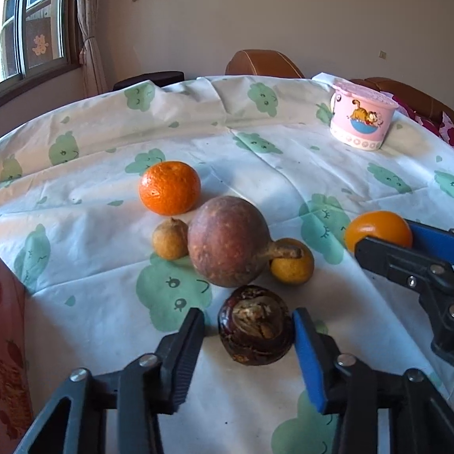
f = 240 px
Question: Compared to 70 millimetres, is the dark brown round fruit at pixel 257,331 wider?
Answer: No

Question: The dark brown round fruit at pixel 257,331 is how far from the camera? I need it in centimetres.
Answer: 10.2

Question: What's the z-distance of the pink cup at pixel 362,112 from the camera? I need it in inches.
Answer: 10.0

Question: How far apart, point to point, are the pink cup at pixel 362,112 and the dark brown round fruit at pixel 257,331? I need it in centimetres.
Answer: 30.7

